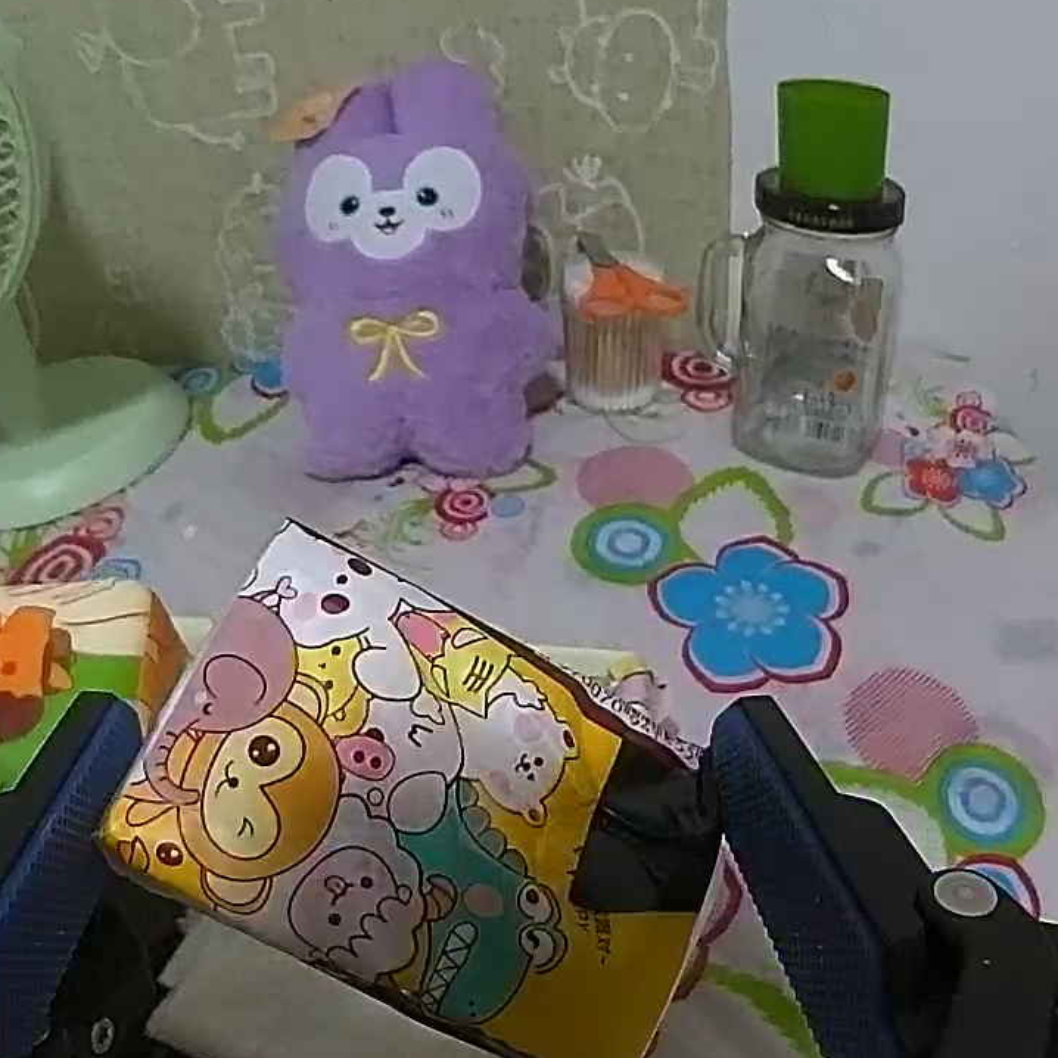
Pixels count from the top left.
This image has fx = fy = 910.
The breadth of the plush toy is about 12.0 centimetres.
